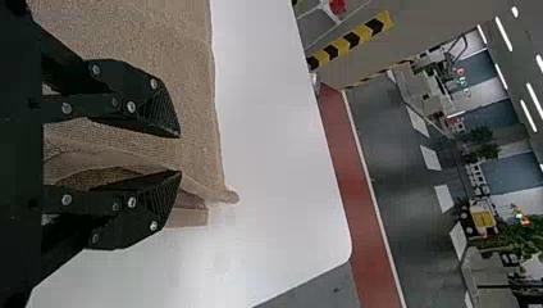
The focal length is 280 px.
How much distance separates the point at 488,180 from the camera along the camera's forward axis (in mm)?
12617

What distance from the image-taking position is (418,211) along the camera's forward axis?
4.196 meters

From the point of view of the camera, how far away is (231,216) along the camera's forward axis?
0.972ft

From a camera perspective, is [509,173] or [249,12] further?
[509,173]

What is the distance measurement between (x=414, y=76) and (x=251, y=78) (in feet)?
24.484

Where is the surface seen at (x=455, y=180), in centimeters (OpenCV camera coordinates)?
(600.0, 91.6, 922.1)

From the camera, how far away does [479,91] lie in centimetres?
1195.6

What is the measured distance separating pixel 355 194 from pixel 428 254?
2207 millimetres

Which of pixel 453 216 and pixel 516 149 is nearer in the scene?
pixel 453 216

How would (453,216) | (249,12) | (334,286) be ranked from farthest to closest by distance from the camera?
(453,216) > (334,286) > (249,12)

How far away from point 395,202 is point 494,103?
41.165 ft

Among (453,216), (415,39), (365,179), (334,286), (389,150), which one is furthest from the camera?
(453,216)

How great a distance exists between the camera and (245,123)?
36.4 cm

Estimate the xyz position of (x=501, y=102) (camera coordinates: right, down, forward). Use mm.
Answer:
(10059, -2263, 12276)

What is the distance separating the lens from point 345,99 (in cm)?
318.0

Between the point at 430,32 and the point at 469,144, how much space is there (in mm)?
12847

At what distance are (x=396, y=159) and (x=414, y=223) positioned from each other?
949 mm

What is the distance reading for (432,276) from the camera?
369.9cm

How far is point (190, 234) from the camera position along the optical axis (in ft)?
0.838

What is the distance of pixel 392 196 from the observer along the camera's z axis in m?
3.443

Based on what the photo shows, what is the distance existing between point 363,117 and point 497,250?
19.997 ft

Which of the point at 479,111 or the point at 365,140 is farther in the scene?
the point at 479,111

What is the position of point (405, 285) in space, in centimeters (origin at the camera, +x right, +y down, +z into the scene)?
(134.1, 137.0, 285.3)
